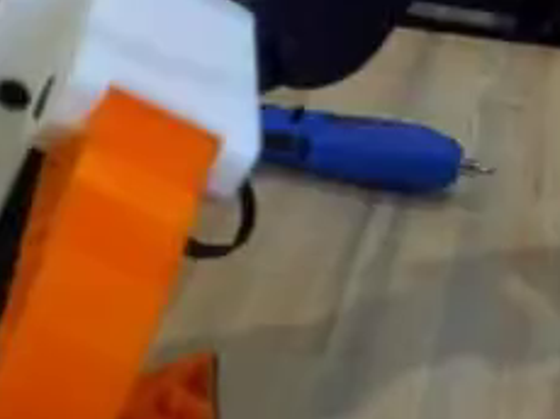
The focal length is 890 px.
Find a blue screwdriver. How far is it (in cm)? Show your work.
Pixel: (385, 154)
Opposite edges: (367, 186), (378, 121)
Size in the image = √((378 - 367)² + (186 - 121)²) = 66 px
True size ≈ 4.3 cm
Depth = focal length × true size / size in the image = 890 × 4.3 / 66 = 58.0 cm
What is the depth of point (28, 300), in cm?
11.9
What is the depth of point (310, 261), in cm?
54.2
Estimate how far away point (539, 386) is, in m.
0.455
